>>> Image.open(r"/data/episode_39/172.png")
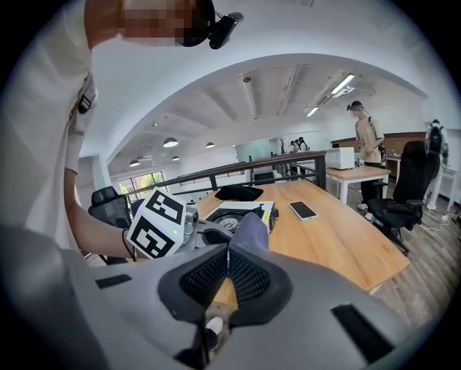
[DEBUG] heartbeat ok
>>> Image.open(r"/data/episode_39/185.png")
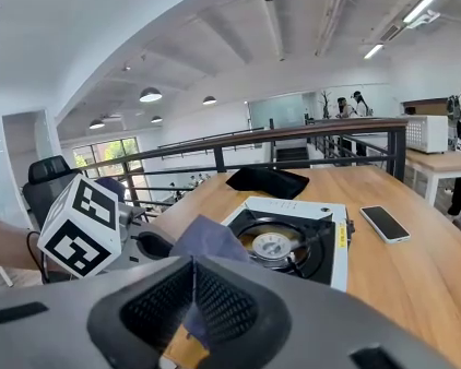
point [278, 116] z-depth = 5.9 m
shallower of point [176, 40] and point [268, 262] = Point [268, 262]
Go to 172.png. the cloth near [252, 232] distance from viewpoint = 0.2 m
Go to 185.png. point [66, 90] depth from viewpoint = 1.6 m
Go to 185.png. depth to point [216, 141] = 1.2 m
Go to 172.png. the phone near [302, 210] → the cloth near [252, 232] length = 0.4 m
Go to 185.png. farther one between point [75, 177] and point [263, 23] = Point [263, 23]
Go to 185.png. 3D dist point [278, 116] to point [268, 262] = 6.4 m
